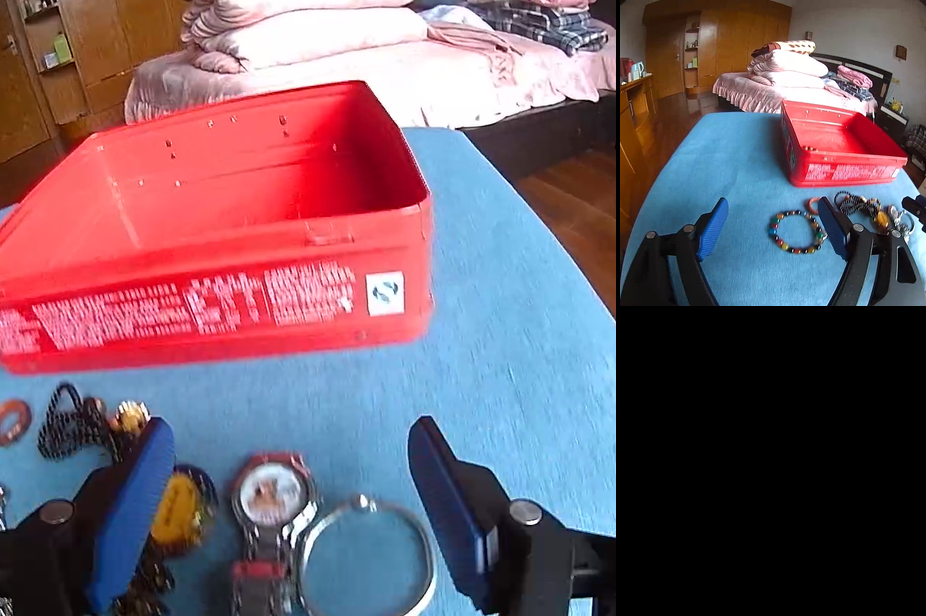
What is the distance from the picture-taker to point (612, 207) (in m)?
1.186

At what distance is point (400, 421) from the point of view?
17.0 cm

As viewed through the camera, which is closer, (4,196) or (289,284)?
(289,284)

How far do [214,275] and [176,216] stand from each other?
0.180 meters

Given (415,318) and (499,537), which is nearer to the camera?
(499,537)

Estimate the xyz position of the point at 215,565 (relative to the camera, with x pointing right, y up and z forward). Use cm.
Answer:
(-3.1, -8.9, 13.3)

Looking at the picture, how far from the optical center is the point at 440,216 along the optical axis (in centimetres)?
27.8

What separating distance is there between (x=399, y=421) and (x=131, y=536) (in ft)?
0.386

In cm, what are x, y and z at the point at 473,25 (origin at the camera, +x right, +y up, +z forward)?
(57.2, 96.2, 121.5)

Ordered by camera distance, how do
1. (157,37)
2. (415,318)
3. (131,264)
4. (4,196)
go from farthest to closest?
(157,37) → (4,196) → (415,318) → (131,264)

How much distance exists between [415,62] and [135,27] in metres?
2.666

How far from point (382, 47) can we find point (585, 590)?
4.391 ft

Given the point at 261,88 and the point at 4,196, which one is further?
the point at 4,196

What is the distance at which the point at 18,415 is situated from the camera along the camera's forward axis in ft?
0.640

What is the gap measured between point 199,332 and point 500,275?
6.27 inches

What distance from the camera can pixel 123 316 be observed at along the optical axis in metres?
0.190

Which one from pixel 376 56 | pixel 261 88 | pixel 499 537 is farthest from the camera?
pixel 376 56

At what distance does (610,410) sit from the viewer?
0.500 ft

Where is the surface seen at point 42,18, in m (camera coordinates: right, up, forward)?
(-1.961, 2.203, 2.372)

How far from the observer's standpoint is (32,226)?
0.262 m

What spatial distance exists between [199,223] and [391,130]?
0.155m

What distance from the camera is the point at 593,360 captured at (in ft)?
0.569

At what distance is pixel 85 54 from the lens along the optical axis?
100.64 inches
